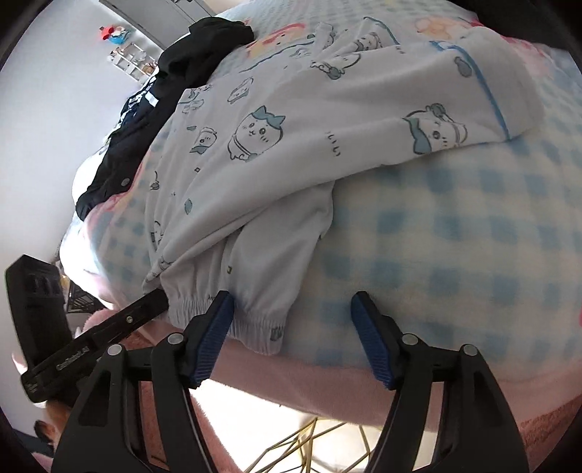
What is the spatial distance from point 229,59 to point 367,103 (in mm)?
362

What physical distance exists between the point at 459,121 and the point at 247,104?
17.5 centimetres

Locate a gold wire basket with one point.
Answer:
[309,447]

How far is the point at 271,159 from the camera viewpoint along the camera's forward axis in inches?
4.30

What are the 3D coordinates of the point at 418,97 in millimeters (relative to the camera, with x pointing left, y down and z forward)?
(-75, -81, 95)

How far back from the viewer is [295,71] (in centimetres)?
16.5

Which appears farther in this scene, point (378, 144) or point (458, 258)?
point (378, 144)

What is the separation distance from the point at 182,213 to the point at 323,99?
0.377 ft

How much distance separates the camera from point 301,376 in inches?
4.28

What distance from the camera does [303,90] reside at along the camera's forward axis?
117 mm

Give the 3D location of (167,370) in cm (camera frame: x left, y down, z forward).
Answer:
(4.0, 4.4, 5.6)

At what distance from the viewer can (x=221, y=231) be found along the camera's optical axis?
0.397 feet

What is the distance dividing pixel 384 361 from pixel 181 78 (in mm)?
510

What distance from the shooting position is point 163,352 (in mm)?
64

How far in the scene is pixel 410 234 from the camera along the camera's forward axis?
3.71 inches

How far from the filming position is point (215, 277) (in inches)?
5.01

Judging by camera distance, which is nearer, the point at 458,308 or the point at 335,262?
the point at 458,308

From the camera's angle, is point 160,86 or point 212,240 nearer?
point 212,240
